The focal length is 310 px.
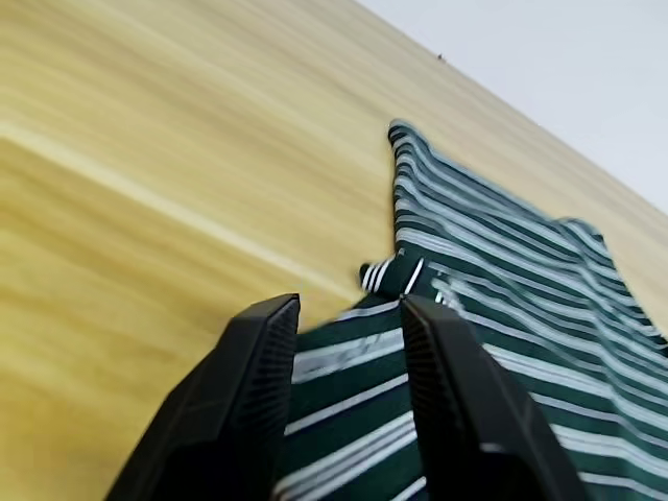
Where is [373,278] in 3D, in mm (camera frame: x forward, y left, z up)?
(179, -19, -4)

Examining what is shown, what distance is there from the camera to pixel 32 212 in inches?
4.76

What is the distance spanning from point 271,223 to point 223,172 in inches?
1.68

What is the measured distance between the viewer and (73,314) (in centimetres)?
10.8

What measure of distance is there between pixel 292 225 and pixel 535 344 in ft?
0.578

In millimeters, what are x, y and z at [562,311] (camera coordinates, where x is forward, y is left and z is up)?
(253, -178, -33)

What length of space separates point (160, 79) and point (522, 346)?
0.290 meters

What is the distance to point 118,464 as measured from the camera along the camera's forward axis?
91 mm

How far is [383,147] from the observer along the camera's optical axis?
0.991 feet

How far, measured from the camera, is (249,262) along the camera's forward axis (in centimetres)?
15.4

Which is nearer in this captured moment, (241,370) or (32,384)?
(241,370)

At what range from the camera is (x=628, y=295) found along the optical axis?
346 mm

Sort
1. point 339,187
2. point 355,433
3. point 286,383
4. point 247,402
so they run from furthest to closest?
point 339,187
point 355,433
point 286,383
point 247,402

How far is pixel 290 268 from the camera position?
0.536 feet

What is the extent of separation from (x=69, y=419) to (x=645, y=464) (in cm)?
30.0

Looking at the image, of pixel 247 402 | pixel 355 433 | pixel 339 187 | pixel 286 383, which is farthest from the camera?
pixel 339 187

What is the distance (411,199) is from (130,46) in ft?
0.736

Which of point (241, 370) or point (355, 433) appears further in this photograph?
point (355, 433)

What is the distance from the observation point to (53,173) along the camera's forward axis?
13.4 cm

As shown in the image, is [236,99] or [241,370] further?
[236,99]

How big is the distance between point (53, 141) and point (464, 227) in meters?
0.270

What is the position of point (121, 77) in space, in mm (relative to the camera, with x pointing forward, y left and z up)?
(189, 131, 116)

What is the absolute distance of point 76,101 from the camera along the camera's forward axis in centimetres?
16.2
